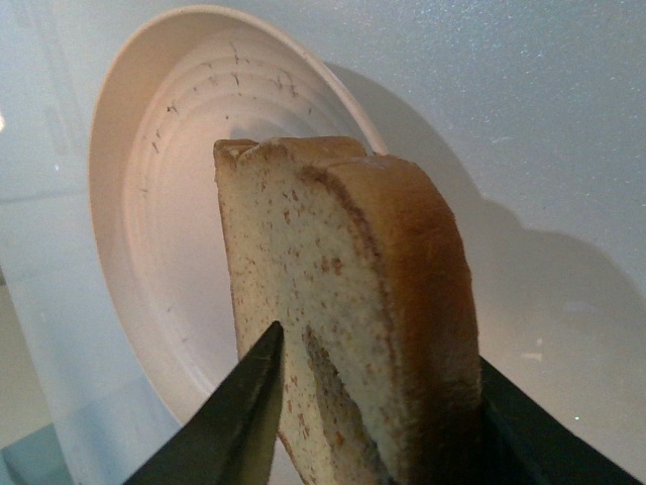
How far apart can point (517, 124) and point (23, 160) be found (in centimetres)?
44.2

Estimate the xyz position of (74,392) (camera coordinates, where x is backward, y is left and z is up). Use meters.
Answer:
(-0.461, 0.289, -0.168)

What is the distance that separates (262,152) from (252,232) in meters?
0.031

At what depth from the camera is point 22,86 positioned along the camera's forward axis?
349 millimetres

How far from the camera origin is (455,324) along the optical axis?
6.6 cm

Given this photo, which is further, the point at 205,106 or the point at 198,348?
the point at 198,348

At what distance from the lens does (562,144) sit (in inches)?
4.57

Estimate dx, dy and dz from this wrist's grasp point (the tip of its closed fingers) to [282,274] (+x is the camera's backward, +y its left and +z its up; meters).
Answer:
(-0.009, 0.019, 0.015)

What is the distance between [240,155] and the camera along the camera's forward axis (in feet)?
0.417

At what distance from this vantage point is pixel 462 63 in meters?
0.127

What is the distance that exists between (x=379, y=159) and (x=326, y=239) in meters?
0.018

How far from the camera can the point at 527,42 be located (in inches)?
4.55

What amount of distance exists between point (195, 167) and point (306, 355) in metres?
0.139

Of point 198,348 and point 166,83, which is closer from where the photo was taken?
point 166,83

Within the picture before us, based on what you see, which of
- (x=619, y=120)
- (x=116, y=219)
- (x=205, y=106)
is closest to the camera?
(x=619, y=120)

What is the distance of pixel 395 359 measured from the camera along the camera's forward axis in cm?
6.4

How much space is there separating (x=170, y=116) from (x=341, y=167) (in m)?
0.163

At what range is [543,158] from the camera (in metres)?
0.120

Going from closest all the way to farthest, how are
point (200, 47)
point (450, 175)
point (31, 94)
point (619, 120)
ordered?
point (619, 120) → point (450, 175) → point (200, 47) → point (31, 94)

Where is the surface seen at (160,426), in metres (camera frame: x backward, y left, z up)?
(-0.330, 0.134, -0.149)

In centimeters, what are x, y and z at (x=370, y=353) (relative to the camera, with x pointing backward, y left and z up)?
(-7.0, -0.8, -1.9)

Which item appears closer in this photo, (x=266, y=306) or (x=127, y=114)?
(x=266, y=306)

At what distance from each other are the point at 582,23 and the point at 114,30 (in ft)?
0.817

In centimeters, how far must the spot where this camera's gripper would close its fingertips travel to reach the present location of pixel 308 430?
3.4

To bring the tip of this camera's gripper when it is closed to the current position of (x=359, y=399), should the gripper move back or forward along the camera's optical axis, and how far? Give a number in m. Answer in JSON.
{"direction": "back", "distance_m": 0.023}

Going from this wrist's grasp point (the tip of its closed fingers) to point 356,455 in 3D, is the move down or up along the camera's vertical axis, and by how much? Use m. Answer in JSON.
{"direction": "down", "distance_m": 0.021}

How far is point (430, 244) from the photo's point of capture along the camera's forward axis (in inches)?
2.53
